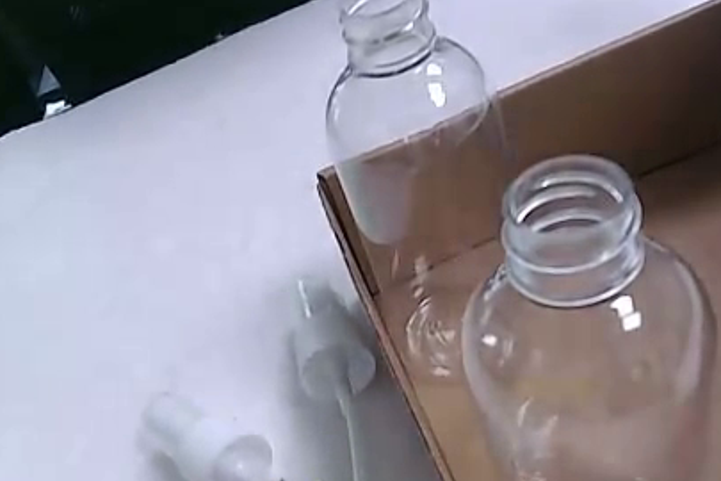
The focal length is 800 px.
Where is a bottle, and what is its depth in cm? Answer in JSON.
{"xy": [415, 143], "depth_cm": 18.9}
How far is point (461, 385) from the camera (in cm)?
23.4
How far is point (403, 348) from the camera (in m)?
0.246
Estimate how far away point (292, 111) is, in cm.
35.2
